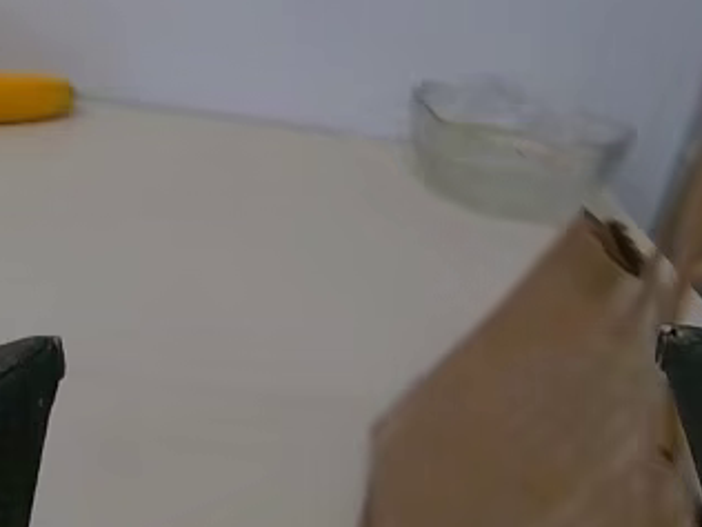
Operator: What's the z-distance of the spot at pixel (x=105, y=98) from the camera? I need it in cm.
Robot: 77.8 cm
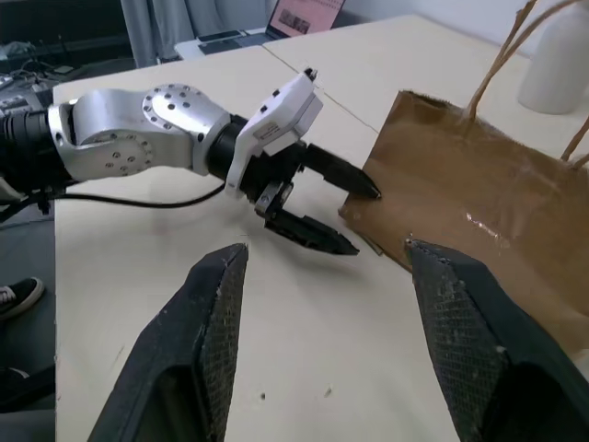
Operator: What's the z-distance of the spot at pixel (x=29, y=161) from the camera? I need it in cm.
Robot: 26.9 cm
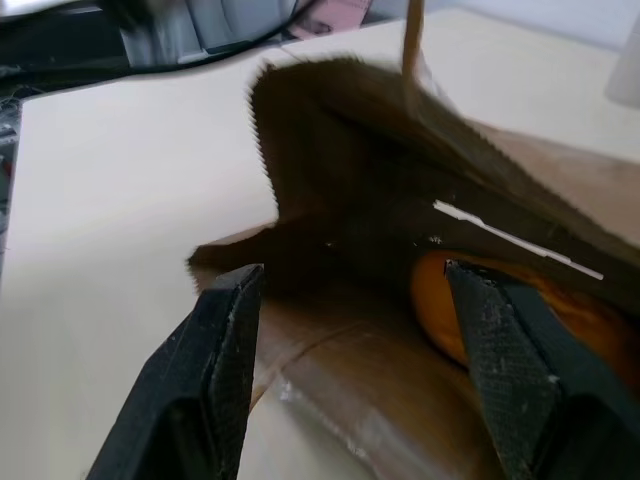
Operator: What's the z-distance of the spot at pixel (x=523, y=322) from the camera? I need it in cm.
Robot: 6.8 cm
